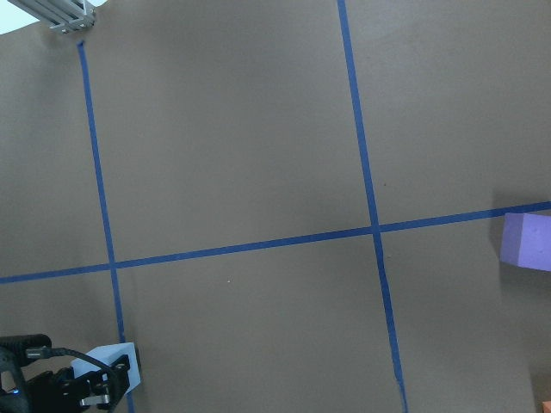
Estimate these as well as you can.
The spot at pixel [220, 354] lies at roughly 0.569 m from the camera.
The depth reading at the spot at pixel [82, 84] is 0.619 m.
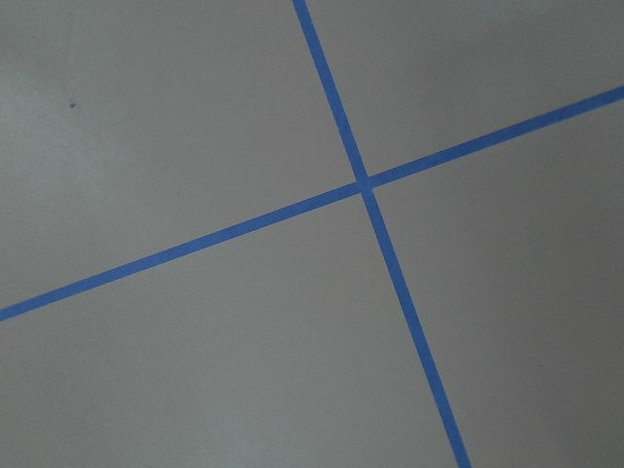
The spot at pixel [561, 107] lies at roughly 0.359 m from the camera.
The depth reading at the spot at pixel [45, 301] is 0.402 m.
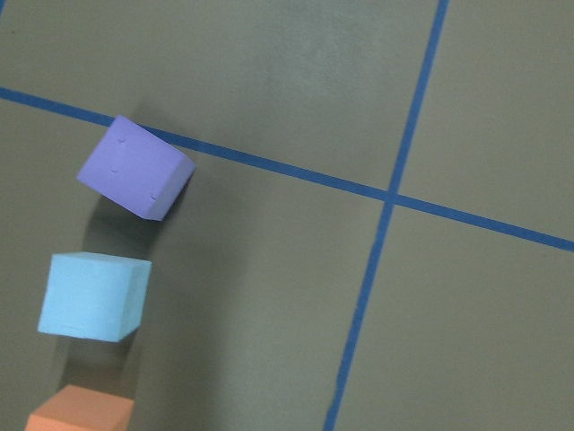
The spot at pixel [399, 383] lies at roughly 0.391 m from the camera.
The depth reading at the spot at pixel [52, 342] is 0.369 m.
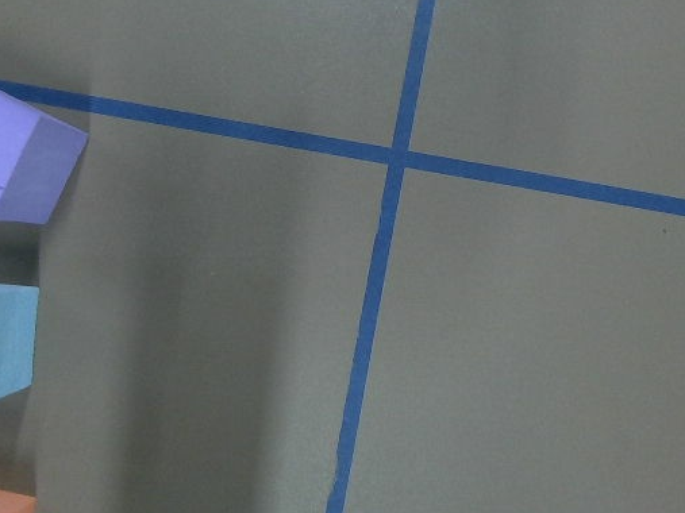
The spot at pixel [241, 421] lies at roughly 0.378 m from the camera.
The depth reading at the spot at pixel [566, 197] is 0.375 m.
